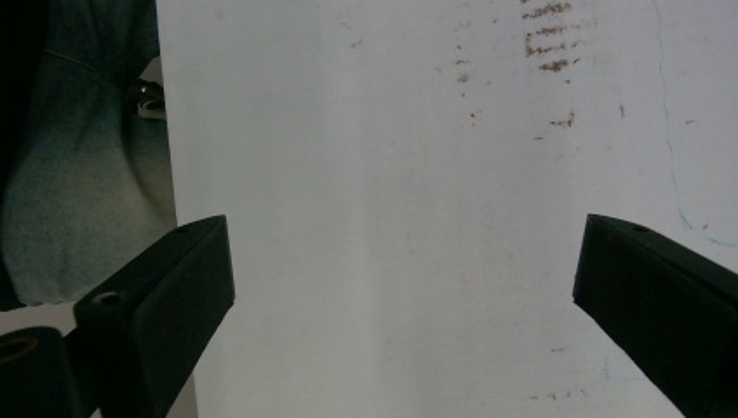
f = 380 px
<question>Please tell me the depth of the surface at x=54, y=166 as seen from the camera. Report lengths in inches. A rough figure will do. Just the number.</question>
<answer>13</answer>
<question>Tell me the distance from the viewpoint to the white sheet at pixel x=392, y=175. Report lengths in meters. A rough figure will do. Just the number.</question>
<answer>0.23</answer>
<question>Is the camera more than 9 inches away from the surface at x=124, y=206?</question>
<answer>Yes.</answer>
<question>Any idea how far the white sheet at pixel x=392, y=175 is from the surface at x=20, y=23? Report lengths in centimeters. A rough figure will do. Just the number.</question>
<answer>38</answer>
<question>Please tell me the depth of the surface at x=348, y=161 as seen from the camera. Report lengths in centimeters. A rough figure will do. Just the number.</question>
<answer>23</answer>
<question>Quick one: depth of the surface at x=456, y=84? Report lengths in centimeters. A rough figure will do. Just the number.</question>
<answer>23</answer>
